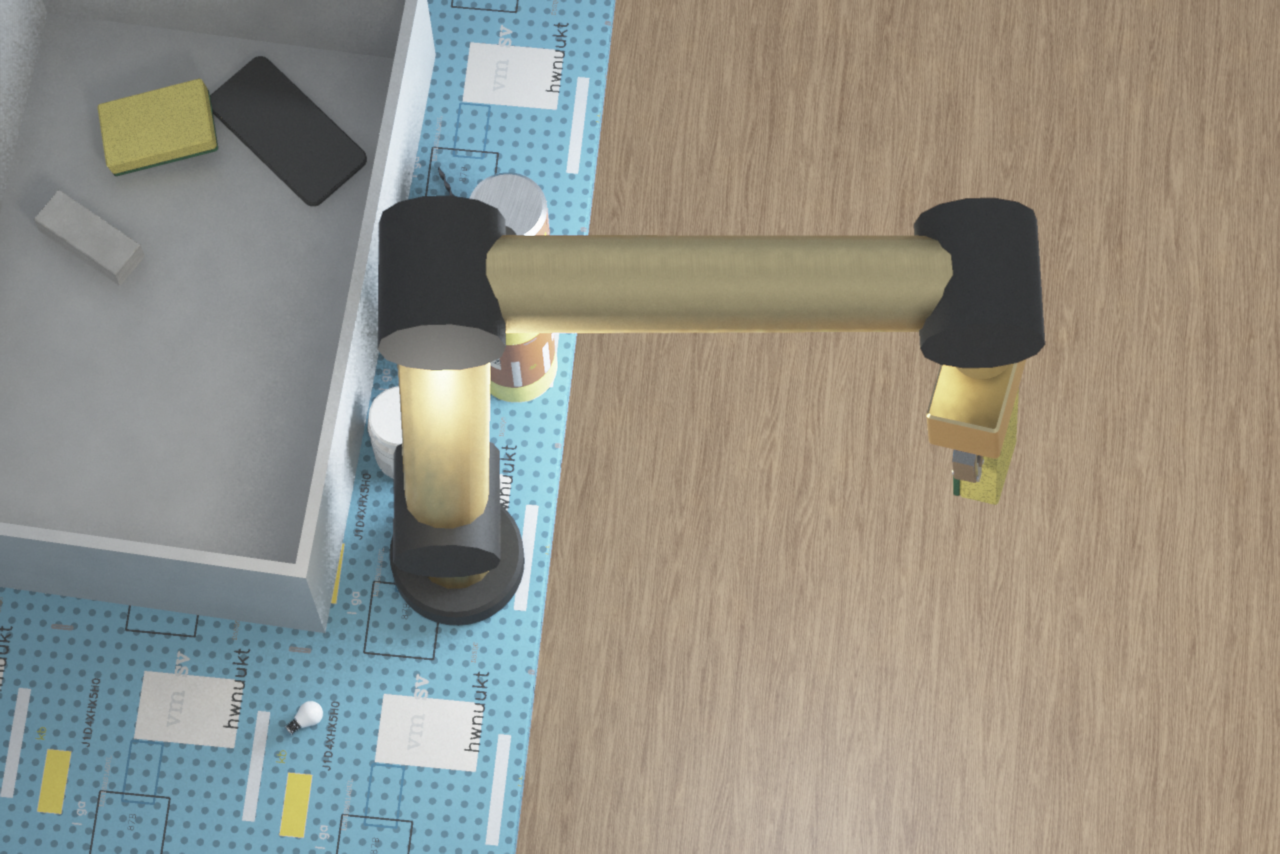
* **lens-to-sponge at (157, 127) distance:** 3.3 m
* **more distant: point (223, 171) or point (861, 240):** point (223, 171)
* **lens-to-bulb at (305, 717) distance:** 3.1 m
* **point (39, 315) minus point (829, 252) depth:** 0.7 m
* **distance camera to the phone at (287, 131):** 3.3 m
